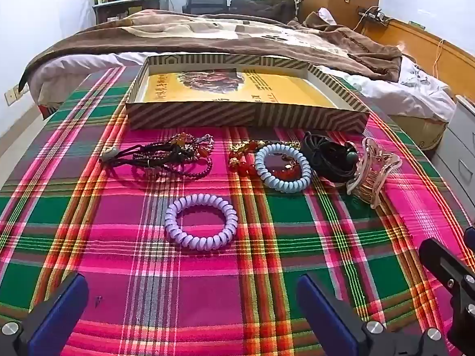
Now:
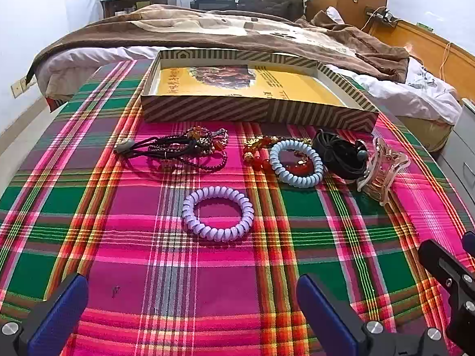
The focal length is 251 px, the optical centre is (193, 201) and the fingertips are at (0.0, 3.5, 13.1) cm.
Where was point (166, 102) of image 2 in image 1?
[152, 109]
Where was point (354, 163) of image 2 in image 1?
[344, 165]
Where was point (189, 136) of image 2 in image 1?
[173, 143]
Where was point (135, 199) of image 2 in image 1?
[119, 208]
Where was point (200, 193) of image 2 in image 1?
[183, 201]
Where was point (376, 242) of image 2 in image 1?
[366, 246]
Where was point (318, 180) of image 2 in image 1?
[305, 185]
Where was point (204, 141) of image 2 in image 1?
[189, 147]
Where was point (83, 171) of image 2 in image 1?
[69, 180]
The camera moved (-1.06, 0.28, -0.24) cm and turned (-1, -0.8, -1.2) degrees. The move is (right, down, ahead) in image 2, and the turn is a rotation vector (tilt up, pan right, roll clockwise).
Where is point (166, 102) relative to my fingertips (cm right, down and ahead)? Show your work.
Match in image 1: (152, 109)
Lens distortion: small
Corrected for the turn = (152, 109) rotated by (1, 0.8, 1.2) degrees = (157, 103)
Parallax in x = 157 − 166 = -9 px, too small to triangulate
Estimated depth ≈ 26.4 cm
Right of the camera ≈ -3.0 cm
Down from the camera ≈ -11.1 cm
Offset = (right, down, depth) − fingertips = (-3.0, -11.1, 26.4) − (0.0, 3.5, 13.1) = (-3.0, -14.6, 13.3) cm
Would the fingertips close on that exact spot? no
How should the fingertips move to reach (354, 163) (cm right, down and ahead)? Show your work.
Match in image 1: (344, 165)
Lens distortion: too large to triangulate
Estimated depth ≈ 21.8 cm
Right of the camera ≈ 16.7 cm
Down from the camera ≈ -3.9 cm
Offset = (right, down, depth) − fingertips = (16.7, -3.9, 21.8) − (0.0, 3.5, 13.1) = (16.7, -7.4, 8.7) cm
Would the fingertips close on that exact spot? no
